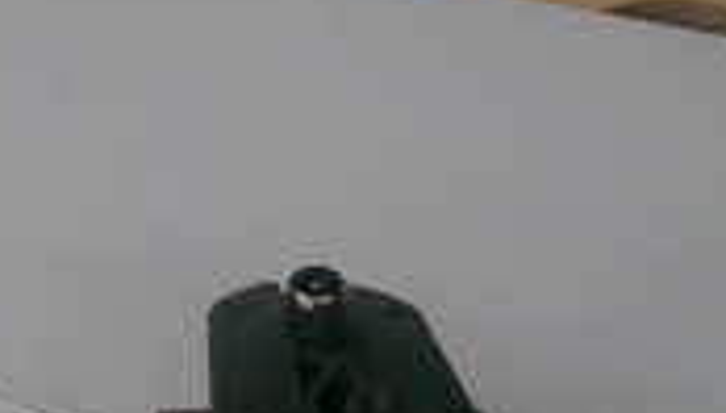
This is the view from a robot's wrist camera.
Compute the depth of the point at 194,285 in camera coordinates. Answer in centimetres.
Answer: 17 cm.
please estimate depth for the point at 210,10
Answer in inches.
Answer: 9 in.
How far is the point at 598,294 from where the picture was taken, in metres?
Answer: 0.17 m.
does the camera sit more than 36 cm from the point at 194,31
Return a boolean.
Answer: False
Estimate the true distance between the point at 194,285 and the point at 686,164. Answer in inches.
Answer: 4 in.
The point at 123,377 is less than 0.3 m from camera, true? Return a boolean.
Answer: True
